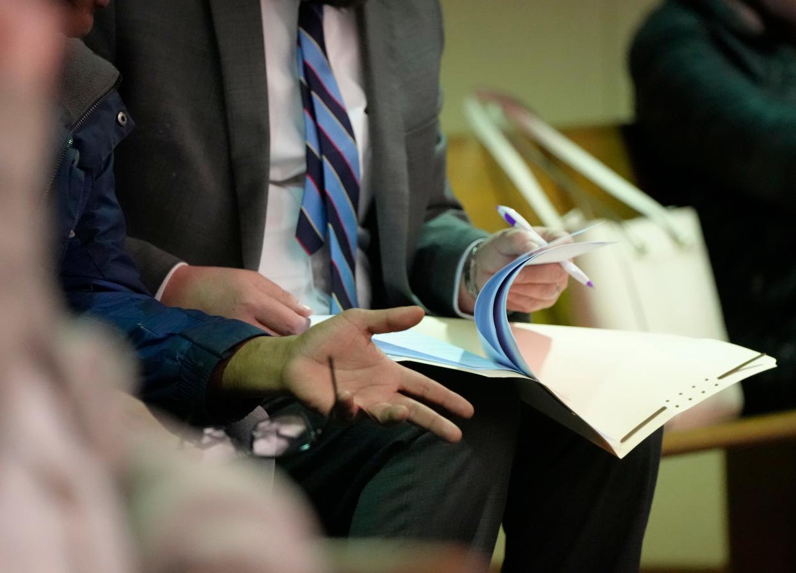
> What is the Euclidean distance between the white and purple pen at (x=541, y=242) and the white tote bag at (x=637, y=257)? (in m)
0.65 m.
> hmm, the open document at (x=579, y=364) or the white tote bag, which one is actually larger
The white tote bag.
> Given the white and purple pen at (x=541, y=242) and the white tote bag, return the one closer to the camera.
The white and purple pen.
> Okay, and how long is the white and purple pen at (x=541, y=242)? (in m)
0.13 m.
